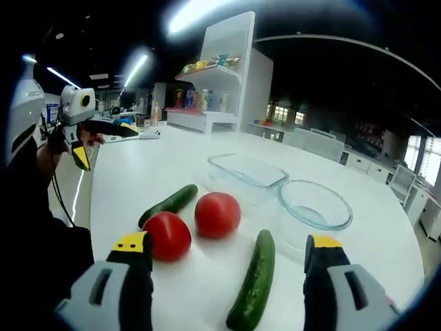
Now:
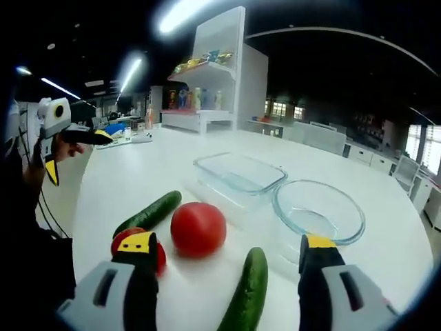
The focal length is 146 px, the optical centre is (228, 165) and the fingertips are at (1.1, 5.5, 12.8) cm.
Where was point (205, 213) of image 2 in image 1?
[225, 201]
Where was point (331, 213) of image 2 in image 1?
[324, 209]
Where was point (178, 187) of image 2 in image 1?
[193, 182]
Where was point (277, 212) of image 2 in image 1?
[281, 204]
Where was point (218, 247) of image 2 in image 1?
[233, 230]
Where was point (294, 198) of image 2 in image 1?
[294, 196]
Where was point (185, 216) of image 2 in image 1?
[209, 203]
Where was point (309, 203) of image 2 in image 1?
[306, 200]
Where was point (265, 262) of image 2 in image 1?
[273, 243]
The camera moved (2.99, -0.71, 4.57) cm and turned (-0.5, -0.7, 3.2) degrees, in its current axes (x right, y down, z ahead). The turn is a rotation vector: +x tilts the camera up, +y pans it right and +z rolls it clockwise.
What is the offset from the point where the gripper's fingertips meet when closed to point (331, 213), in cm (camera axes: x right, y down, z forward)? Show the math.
Match in image 1: (324, 209)
Lens distortion: too large to triangulate
Depth ≈ 21.8 cm
Right of the camera ≈ 20.0 cm
Down from the camera ≈ 9.3 cm
Offset = (right, down, depth) - fingertips = (20.0, 9.3, 21.8) - (1.1, 5.5, 12.8) = (18.9, 3.8, 9.0) cm
Between the fingers? no
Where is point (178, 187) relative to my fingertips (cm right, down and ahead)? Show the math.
Match in image 1: (193, 182)
Lens distortion: too large to triangulate
Depth ≈ 32.5 cm
Right of the camera ≈ -11.8 cm
Down from the camera ≈ 5.2 cm
Offset = (right, down, depth) - fingertips = (-11.8, 5.2, 32.5) - (1.1, 5.5, 12.8) = (-12.9, -0.3, 19.7) cm
Between the fingers? no
